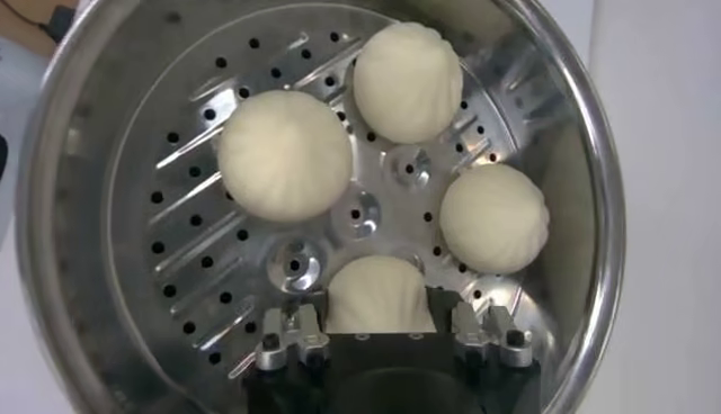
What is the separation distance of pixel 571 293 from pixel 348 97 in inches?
7.53

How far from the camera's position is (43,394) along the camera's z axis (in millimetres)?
303

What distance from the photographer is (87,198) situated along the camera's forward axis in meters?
0.178

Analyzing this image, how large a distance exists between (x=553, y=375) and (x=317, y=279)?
150 millimetres

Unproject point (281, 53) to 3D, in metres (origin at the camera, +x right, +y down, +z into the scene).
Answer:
(-0.054, -0.105, 0.241)

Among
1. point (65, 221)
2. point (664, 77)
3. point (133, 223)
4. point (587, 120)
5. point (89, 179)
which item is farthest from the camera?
point (664, 77)

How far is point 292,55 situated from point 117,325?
0.188 metres

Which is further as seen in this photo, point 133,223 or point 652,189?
point 652,189

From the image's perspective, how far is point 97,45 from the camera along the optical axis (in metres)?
0.148

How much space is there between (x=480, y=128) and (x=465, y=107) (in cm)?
1.9

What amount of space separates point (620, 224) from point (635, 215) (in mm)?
297

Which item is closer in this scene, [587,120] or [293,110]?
[293,110]

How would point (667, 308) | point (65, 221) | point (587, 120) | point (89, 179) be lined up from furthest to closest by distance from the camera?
1. point (667, 308)
2. point (587, 120)
3. point (89, 179)
4. point (65, 221)

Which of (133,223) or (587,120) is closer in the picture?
(133,223)

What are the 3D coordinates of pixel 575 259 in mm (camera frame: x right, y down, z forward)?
(133, 29, 232)

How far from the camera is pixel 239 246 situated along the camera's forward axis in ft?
0.726

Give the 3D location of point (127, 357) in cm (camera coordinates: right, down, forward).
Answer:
(-11.8, 7.2, 18.5)

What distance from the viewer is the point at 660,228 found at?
1.536 feet

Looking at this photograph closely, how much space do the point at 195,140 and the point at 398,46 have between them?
13.2cm

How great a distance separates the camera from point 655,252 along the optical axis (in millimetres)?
490

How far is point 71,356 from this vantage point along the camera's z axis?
133mm

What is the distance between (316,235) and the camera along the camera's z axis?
235 millimetres

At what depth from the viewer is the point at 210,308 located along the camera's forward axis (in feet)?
0.698
